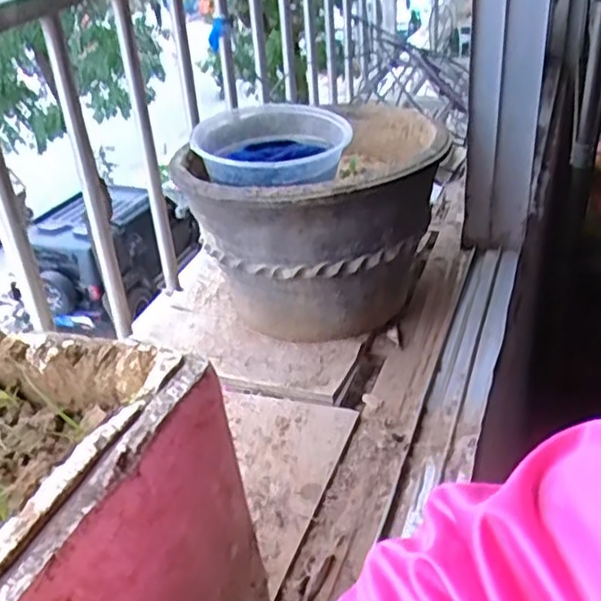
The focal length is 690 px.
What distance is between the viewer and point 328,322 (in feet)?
2.473

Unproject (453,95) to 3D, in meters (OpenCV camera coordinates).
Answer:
(0.282, -0.377, 1.279)

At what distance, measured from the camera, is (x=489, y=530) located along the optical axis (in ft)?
0.756

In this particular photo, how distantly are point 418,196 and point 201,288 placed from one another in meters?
0.322

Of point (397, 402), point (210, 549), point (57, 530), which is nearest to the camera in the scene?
point (57, 530)

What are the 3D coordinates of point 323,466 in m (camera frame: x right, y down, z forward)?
(0.021, 0.148, 0.615)

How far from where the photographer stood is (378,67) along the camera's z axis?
1.359 metres

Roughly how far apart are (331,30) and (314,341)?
80.2 cm

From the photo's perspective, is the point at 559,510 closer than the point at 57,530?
Yes

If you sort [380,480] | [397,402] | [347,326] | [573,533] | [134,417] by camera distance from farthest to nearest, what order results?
[347,326] → [397,402] → [380,480] → [134,417] → [573,533]

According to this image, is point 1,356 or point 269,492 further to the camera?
point 269,492

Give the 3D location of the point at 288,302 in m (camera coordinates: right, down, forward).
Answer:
(-0.012, 0.002, 0.733)

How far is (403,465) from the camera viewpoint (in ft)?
2.021

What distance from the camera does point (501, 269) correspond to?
893 mm

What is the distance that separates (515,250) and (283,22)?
56.7cm

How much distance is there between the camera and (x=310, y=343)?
0.771 meters

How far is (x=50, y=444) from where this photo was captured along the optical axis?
1.200 feet

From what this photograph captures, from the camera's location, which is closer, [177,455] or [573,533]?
[573,533]

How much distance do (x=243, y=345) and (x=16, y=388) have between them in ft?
1.260

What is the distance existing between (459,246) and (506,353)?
0.685 ft

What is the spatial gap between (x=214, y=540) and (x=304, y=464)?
24.6cm

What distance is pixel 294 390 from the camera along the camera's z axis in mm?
701

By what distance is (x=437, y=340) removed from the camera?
759 mm
